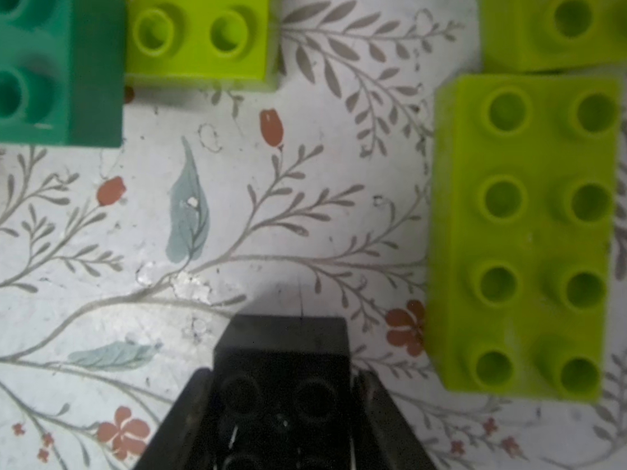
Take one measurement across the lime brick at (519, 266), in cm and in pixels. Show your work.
True size ≈ 6.2 cm
Edges: (512, 396), (530, 75)
Apparent size = √((530 − 512)² + (396 − 75)²) = 322 px
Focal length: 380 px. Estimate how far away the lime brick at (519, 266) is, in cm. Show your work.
Distance = focal length × true size ÷ apparent size = 380 × 6.2 ÷ 322 = 7.3 cm
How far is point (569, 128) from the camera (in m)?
0.073
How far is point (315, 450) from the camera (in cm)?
8.2
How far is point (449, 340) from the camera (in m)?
0.080
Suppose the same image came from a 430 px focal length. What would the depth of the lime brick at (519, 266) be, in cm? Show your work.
Distance = focal length × true size ÷ apparent size = 430 × 6.2 ÷ 322 = 8.3 cm
